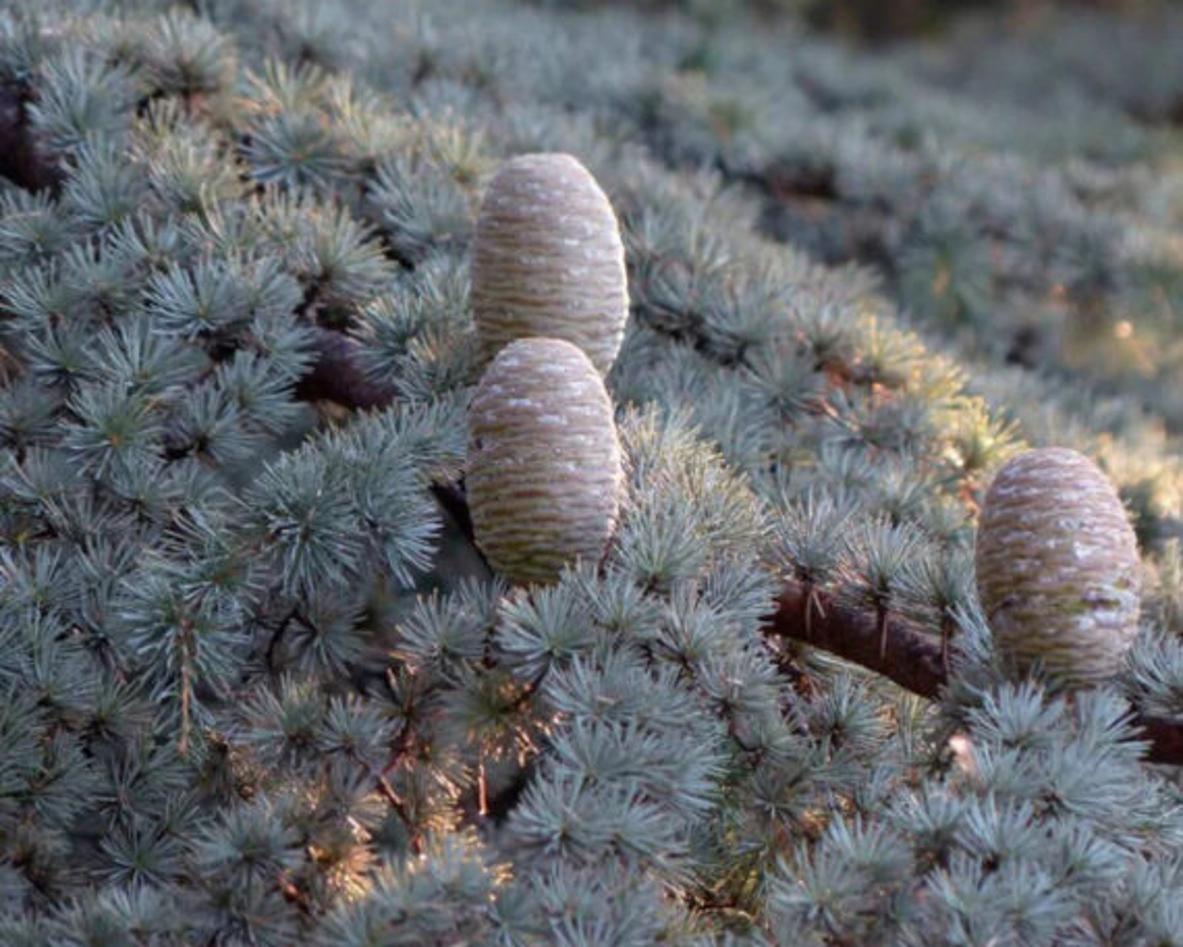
How long would the cedar cone at (542, 462) be if I held it up to a ruler?
A) 4.3 inches
B) 6.0 inches
C) 3.1 inches
D) 2.2 inches

C

Estimate the cedar cone at (542, 462)'s real width, not how big it looks in the image.
A) 6.2 inches
B) 3.4 inches
C) 1.9 inches

C

From where this photo was taken, how far away is the cedar cone at (542, 462)?
A) 29.7 inches
B) 52.8 inches

A

